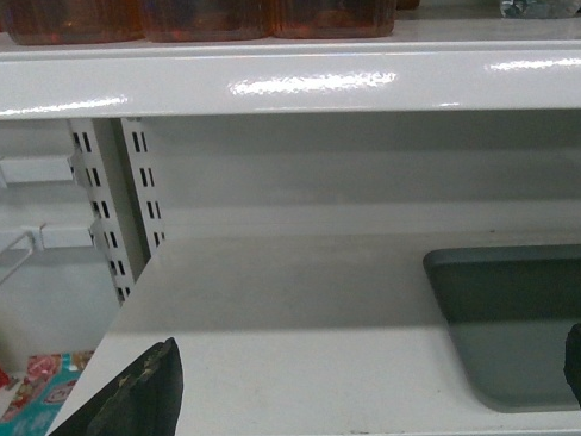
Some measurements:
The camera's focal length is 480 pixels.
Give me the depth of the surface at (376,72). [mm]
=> about 229 millimetres
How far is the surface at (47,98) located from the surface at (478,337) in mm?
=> about 414 millimetres
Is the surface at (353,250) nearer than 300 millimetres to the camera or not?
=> no
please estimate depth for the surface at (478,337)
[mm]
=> about 464 millimetres
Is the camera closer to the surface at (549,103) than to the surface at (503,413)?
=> yes
